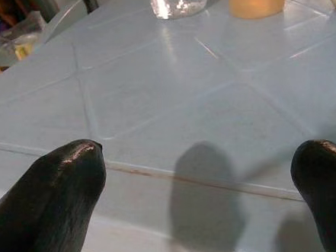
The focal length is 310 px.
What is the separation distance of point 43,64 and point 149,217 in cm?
24.0

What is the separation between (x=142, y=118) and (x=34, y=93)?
0.123 meters

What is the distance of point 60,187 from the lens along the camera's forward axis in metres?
0.071

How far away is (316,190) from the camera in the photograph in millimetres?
87

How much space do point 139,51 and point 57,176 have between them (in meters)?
0.238

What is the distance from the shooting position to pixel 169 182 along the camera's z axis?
15.7 cm

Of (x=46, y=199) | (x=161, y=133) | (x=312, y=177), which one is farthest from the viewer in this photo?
(x=161, y=133)

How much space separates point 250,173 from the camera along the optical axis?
14.9 centimetres

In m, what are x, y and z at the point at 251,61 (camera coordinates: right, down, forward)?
(0.063, -0.049, 0.235)

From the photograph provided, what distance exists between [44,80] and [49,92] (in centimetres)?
3.0

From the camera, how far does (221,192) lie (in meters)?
0.145

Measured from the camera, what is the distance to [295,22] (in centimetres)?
27.1

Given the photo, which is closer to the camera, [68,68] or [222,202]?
[222,202]

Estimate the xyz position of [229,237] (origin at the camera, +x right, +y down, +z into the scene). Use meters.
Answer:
(0.026, 0.047, 0.127)

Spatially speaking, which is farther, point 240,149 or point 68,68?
point 68,68

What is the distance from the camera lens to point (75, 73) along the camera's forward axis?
289 mm

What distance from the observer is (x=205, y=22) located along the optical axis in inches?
12.56
